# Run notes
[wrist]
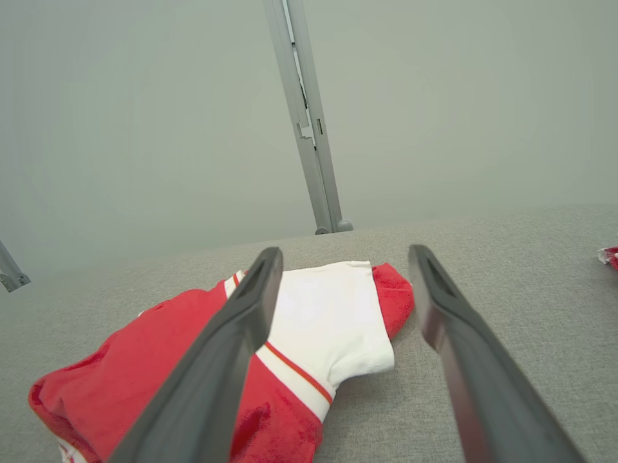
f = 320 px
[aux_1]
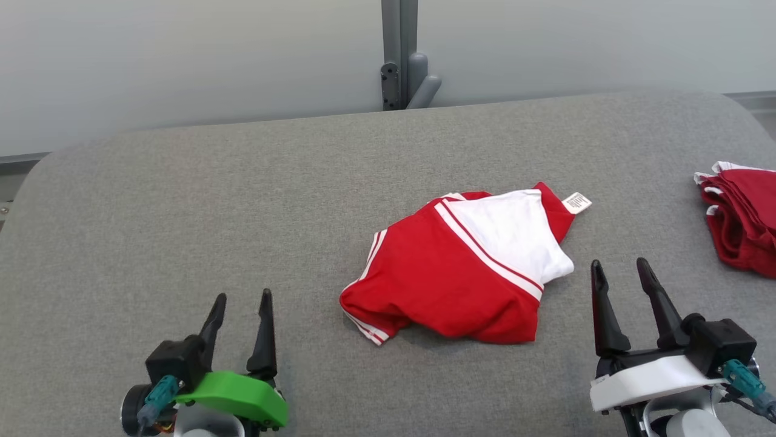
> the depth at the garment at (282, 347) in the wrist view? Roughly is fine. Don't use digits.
twenty-three centimetres
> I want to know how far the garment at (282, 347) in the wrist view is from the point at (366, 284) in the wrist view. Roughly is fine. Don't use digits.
ten centimetres
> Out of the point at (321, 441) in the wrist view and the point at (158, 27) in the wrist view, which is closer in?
the point at (321, 441) in the wrist view
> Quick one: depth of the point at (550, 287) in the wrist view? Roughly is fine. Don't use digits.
twenty-eight centimetres
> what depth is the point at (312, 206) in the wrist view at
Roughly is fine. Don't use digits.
eighty-one centimetres
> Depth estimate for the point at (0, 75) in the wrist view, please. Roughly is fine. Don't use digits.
seventy-nine centimetres
